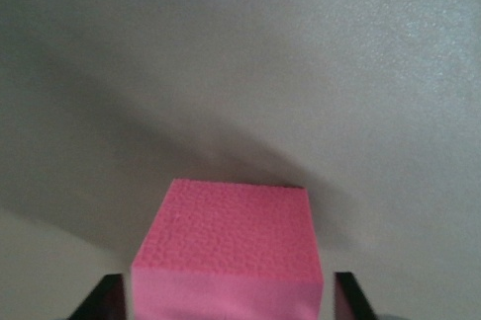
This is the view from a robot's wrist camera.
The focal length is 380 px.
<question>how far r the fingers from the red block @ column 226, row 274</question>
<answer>Measured from the fingertips, the red block @ column 226, row 274 is 0.05 meters away.</answer>
